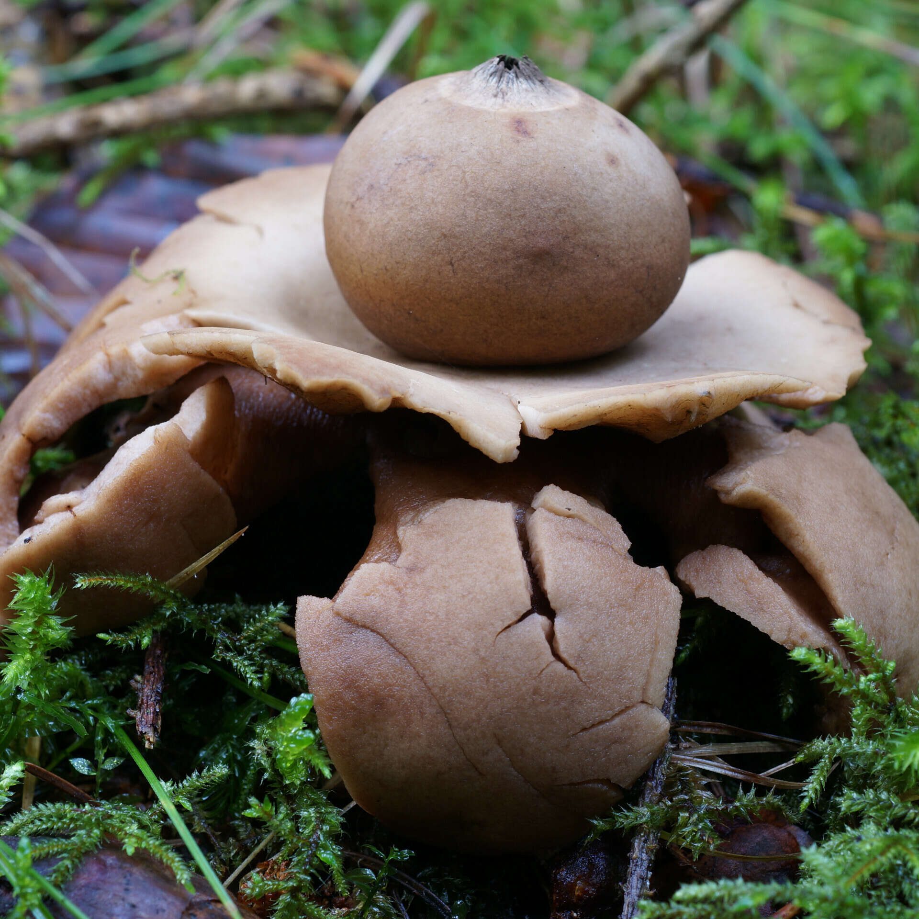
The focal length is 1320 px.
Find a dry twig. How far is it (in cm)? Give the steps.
Location: (151, 691)
Opposite edges: (145, 746), (158, 632)
Size in the image = √((158 - 145)² + (746 - 632)²) = 115 px
Real size ≈ 1.0 cm
Distance from the camera = focal length · real size / size in the image = 1320 · 1.0 / 115 = 11.5 cm
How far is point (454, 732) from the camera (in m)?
0.097
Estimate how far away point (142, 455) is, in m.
0.107
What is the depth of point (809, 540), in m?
0.108
